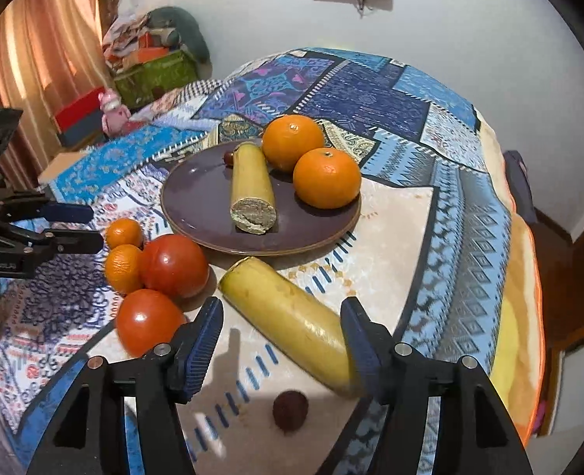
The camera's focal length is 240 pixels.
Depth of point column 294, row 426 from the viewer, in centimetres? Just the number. 10.2
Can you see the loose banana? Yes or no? Yes.
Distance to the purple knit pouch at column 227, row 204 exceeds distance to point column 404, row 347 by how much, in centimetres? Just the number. No purple knit pouch in view.
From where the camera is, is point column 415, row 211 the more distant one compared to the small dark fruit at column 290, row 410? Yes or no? Yes.
